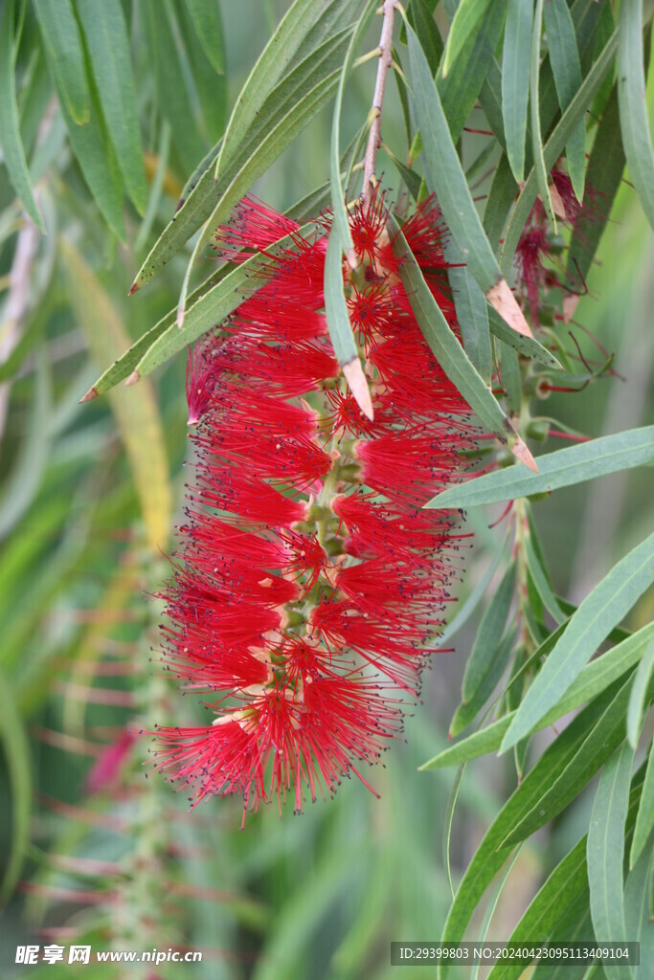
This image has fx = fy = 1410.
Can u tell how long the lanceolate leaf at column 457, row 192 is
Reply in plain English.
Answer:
I'd put the lanceolate leaf at column 457, row 192 at 62 millimeters.
